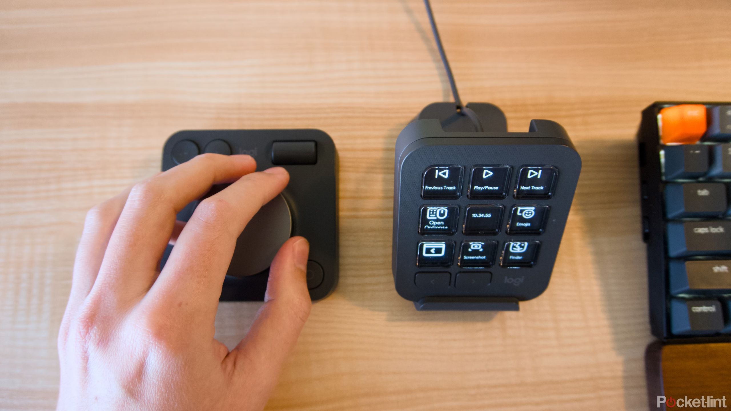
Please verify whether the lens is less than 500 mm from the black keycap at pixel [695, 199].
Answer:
Yes
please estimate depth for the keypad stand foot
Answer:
Roughly 218 mm
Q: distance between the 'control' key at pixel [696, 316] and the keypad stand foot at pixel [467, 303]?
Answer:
Roughly 102 mm
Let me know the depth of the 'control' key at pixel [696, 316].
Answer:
Roughly 211 mm
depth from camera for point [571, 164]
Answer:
Roughly 186 mm
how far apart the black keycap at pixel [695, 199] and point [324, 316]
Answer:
Roughly 181 mm
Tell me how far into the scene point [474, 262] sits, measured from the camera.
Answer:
Roughly 210 mm
